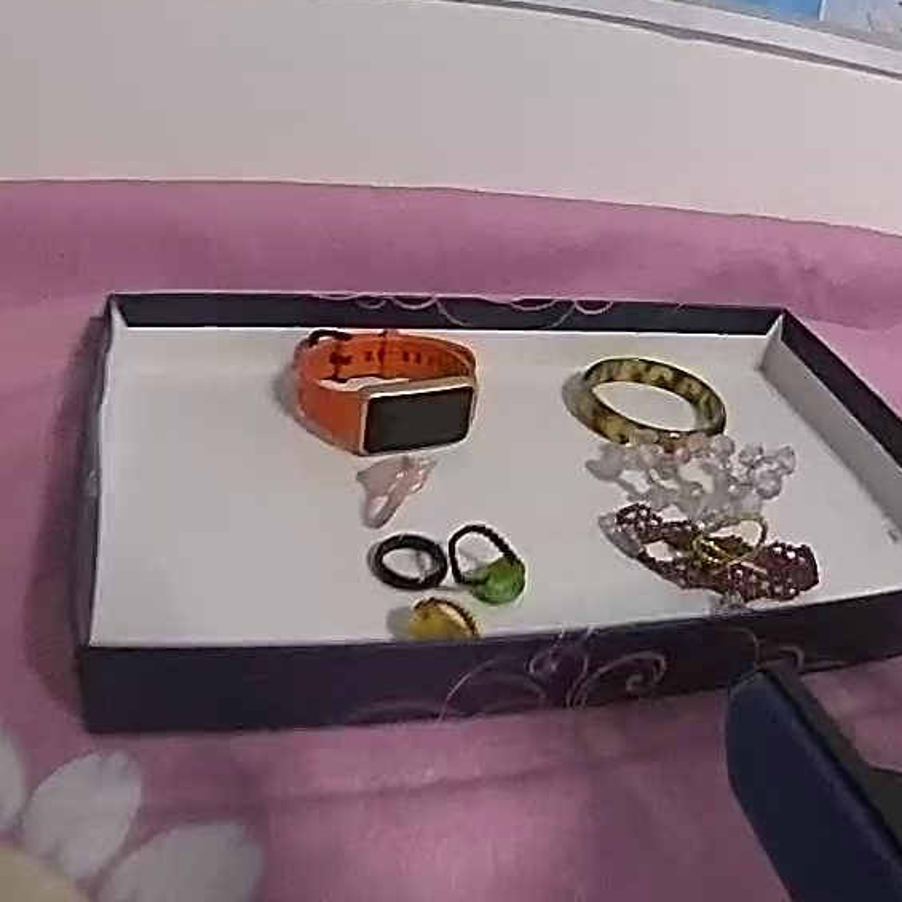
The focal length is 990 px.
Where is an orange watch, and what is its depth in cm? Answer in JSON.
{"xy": [385, 396], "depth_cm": 32.9}
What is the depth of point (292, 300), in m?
0.381
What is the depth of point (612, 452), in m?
0.351
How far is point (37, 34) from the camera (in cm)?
41.1
